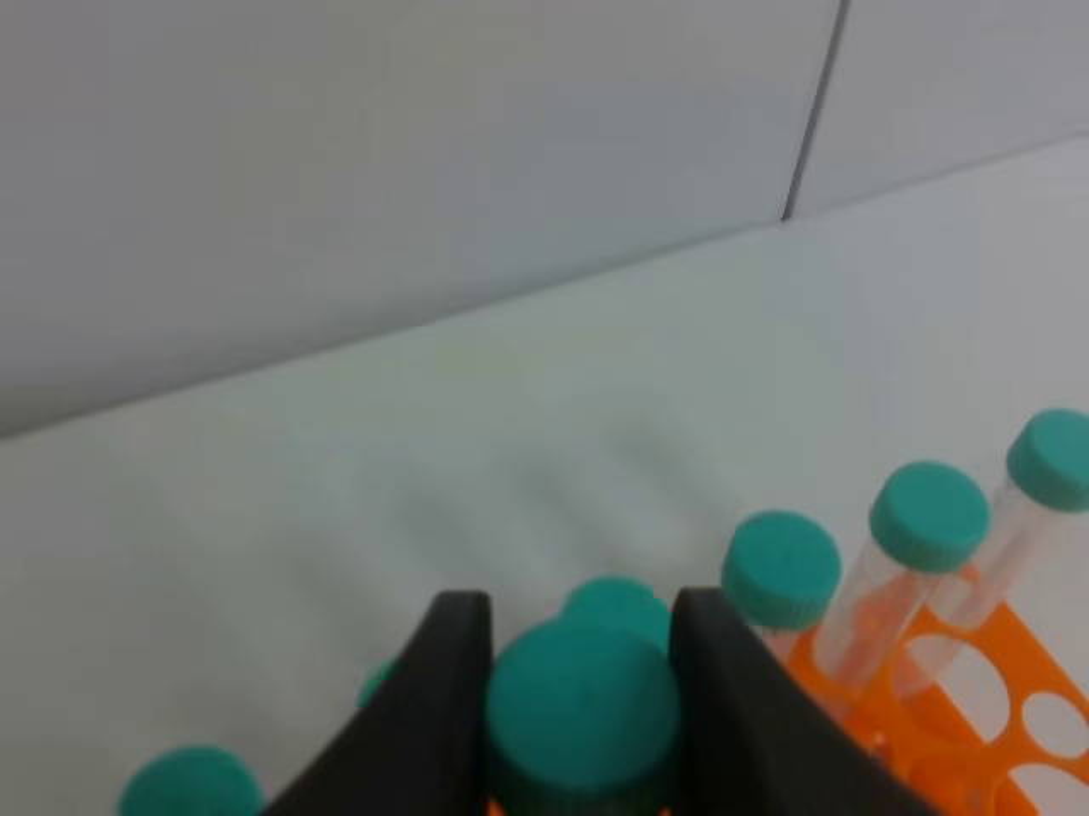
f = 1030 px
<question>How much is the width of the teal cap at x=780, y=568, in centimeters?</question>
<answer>around 2.0 cm</answer>
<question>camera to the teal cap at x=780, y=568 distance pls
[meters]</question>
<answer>around 0.188 m</answer>
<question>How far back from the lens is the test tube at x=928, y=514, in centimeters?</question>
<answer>around 20.1 cm</answer>
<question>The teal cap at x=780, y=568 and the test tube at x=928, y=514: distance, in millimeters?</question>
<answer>around 35 mm</answer>
